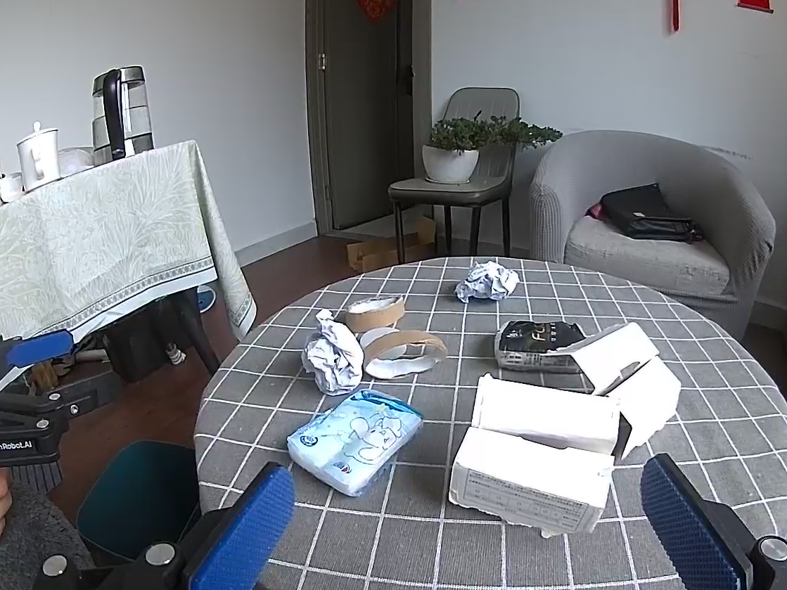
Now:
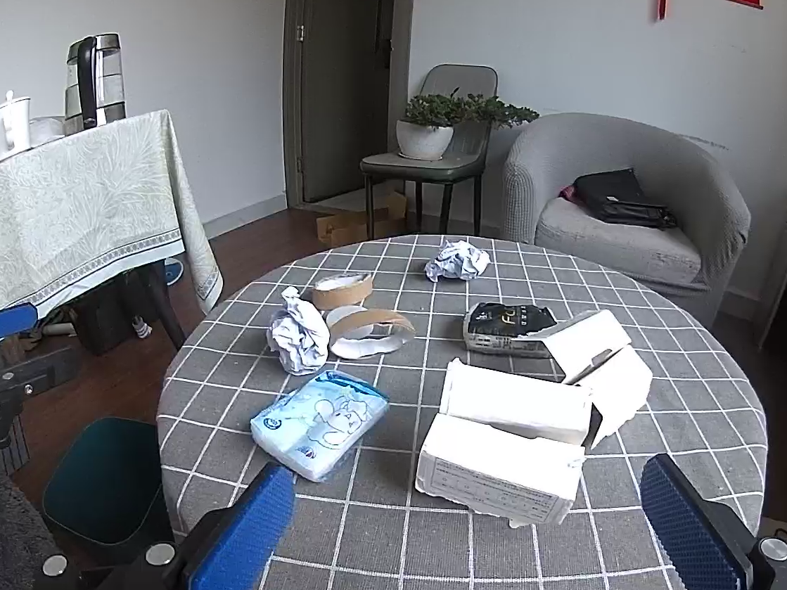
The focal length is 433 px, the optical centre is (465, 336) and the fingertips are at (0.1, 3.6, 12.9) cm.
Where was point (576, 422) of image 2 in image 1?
[605, 431]
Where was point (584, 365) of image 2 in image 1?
[612, 377]
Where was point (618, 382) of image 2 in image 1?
[646, 393]
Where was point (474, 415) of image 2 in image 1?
[505, 427]
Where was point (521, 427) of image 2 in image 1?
[551, 437]
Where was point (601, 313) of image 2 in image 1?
[629, 327]
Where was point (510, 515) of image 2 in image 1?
[542, 524]
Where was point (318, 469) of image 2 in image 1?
[354, 483]
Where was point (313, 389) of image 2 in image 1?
[348, 408]
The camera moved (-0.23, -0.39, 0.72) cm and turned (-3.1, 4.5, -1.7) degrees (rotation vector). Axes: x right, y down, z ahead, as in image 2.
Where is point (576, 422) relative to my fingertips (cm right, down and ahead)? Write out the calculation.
Match in image 1: (605, 431)
Lens distortion: too large to triangulate
Depth ~ 20.3 cm
Right of the camera ~ 5.4 cm
Down from the camera ~ 4.2 cm
Offset = (right, down, depth) - fingertips = (5.4, 4.2, 20.3) - (0.1, 3.6, 12.9) = (5.3, 0.6, 7.4) cm
Is that point where the fingertips would close? no
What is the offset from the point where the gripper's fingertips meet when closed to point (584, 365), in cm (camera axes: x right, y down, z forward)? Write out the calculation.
Match in image 1: (612, 377)
Lens distortion: too large to triangulate
Depth ~ 25.7 cm
Right of the camera ~ 7.2 cm
Down from the camera ~ 1.8 cm
Offset = (right, down, depth) - fingertips = (7.2, 1.8, 25.7) - (0.1, 3.6, 12.9) = (7.1, -1.8, 12.8) cm
Is that point where the fingertips would close? no
